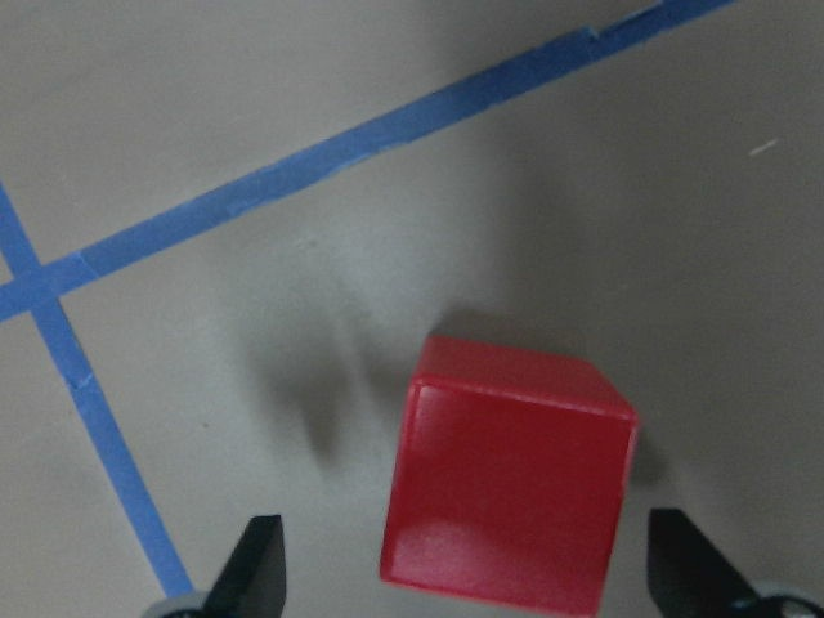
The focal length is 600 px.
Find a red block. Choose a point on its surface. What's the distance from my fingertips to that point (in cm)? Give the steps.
Where the fingertips would meet: at (461, 525), depth ≈ 16.0 cm
Red block: at (519, 437), depth ≈ 12.3 cm
Forward = object depth − fingertip depth = 12.3 − 16.0 = -3.7 cm
Right of the fingertips ≈ 0.9 cm
Down from the fingertips ≈ -3.1 cm
Straight-line distance = √(forward² + right² + down²) = √((-3.7)² + 0.9² + (-3.1)²) = 4.9 cm
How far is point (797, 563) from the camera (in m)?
0.177
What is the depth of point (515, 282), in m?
0.170
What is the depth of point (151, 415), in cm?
18.3
